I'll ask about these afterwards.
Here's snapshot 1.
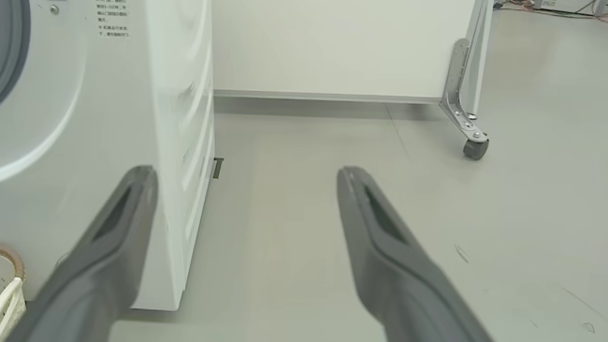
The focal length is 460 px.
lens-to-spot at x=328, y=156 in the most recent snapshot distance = 1128mm
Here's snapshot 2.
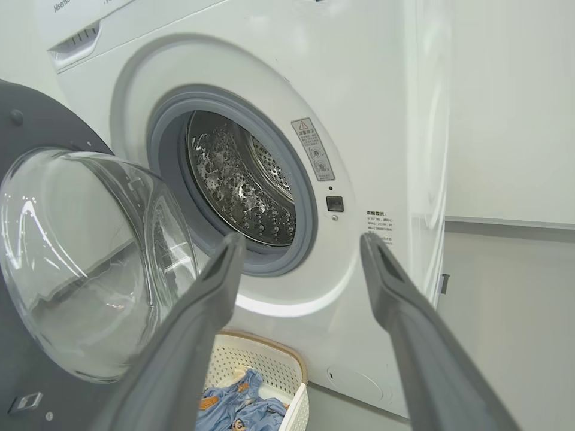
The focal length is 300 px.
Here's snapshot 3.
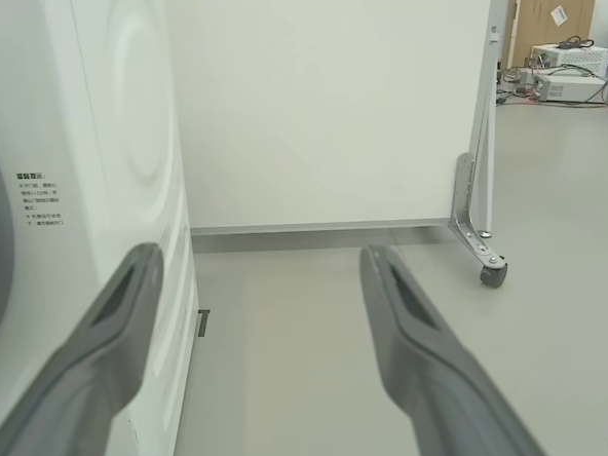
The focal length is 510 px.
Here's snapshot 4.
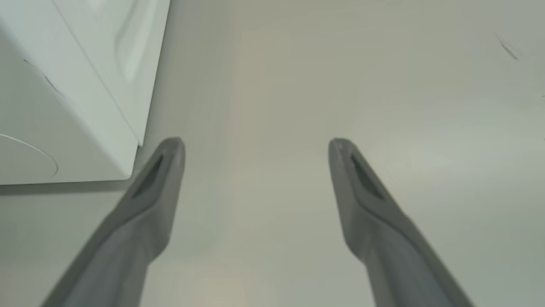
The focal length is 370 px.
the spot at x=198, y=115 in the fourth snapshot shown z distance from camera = 469mm
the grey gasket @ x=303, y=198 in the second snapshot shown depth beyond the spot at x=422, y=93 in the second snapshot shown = 110mm
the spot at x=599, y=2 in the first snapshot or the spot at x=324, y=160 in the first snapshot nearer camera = the spot at x=324, y=160 in the first snapshot
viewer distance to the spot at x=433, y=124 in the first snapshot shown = 1312mm
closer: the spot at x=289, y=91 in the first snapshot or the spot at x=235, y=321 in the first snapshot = the spot at x=235, y=321 in the first snapshot
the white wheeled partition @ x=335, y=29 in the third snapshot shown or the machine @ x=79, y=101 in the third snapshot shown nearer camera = the machine
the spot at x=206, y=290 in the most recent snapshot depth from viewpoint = 357mm
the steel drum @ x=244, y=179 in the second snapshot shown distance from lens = 750mm
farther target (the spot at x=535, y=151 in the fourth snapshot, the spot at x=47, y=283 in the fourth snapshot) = the spot at x=535, y=151 in the fourth snapshot
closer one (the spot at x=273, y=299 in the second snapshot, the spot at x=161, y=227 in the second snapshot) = the spot at x=161, y=227 in the second snapshot
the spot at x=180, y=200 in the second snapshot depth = 591mm
